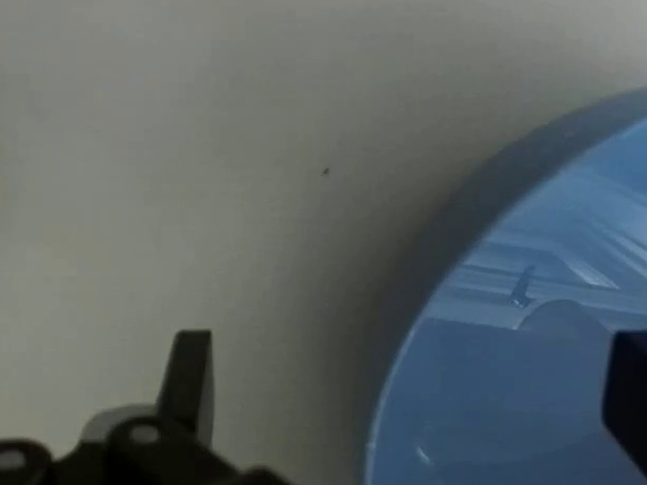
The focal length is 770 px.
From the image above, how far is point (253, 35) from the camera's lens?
0.192 m

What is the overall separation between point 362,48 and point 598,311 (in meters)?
0.105

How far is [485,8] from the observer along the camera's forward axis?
7.91 inches

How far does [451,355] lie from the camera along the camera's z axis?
0.755ft

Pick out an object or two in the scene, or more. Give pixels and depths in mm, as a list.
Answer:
- glossy blue bowl [516,436]: 242 mm

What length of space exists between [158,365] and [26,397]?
1.51 inches

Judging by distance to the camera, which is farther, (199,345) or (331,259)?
(331,259)

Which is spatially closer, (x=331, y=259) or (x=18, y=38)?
(x=18, y=38)

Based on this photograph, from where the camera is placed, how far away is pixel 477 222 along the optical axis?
6.45 inches

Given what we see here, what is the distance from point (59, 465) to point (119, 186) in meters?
0.099

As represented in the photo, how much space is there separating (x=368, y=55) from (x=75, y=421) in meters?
0.131

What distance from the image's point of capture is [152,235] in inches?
8.05

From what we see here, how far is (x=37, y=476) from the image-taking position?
0.332 ft

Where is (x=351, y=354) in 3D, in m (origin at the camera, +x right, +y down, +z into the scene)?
(0.008, 0.033, 0.228)

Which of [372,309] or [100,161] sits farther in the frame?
[372,309]

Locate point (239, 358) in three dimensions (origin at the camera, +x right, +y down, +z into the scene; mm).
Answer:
(-25, 34, 221)

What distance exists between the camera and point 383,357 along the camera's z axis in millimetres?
168

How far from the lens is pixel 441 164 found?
0.699 ft
